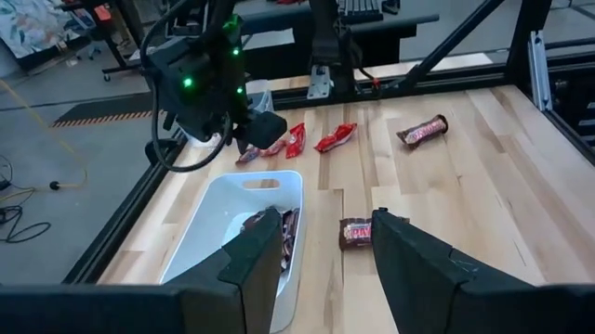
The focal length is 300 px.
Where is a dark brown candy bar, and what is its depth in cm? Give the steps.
Position in the image: (429, 130)
Opposite edges: (403, 141), (446, 123)
Size in pixels = sqrt((446 - 403)**2 + (141 - 123)**2) = 47 px
Physical size ~ 8.5 cm
Depth = focal length * physical size / size in pixels = 300 * 8.5 / 47 = 54.3 cm
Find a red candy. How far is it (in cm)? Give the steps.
Position in the image: (337, 138)
Opposite edges: (319, 152), (355, 123)
Size in pixels = sqrt((355 - 319)**2 + (152 - 123)**2) = 46 px
Physical size ~ 9.3 cm
Depth = focal length * physical size / size in pixels = 300 * 9.3 / 46 = 60.7 cm
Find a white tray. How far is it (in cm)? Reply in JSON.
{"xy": [232, 202], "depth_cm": 46.7}
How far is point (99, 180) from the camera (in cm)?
217.5
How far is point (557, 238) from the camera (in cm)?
36.1
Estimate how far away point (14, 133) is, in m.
3.108
